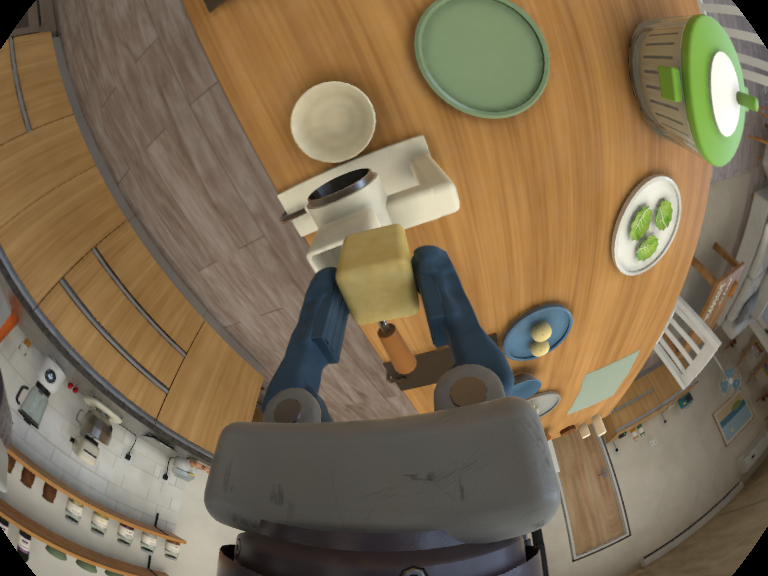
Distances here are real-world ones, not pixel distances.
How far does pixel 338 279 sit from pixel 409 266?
0.091ft

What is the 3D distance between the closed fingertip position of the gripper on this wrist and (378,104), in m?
0.30

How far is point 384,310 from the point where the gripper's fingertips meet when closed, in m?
0.02

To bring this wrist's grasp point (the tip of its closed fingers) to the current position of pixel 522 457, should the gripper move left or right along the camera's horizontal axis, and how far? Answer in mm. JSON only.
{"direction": "right", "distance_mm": 24}

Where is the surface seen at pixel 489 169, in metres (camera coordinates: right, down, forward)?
(0.156, -0.175, 0.356)

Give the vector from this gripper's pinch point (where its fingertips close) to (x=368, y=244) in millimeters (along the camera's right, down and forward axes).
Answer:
(-5, -14, -8)

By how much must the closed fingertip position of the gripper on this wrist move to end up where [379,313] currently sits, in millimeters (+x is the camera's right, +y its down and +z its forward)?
(0, 15, -9)

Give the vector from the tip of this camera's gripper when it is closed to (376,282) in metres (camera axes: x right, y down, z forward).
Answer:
(-0.001, 0.002, -0.019)

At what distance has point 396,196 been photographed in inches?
9.23

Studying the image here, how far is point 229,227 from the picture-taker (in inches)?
47.57

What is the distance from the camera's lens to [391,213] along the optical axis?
0.24 metres

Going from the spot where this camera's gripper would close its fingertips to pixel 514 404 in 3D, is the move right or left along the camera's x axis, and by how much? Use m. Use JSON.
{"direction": "right", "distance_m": 0.025}

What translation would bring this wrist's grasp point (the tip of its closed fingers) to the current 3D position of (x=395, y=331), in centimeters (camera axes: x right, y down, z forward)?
(1.2, 4.3, 11.4)

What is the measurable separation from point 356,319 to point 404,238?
0.04 metres

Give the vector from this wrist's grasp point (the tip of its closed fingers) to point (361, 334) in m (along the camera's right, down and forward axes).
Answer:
(-0.140, 0.297, 1.571)

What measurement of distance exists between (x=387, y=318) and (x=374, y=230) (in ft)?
0.13

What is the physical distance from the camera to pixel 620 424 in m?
2.12

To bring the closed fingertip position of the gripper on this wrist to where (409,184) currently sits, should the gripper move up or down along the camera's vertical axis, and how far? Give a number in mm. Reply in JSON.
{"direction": "up", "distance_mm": 142}

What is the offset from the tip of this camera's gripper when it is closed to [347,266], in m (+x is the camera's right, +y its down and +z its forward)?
(-0.013, -0.004, -0.018)

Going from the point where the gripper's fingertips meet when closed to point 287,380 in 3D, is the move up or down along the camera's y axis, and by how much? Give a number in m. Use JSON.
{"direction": "down", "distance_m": 0.034}
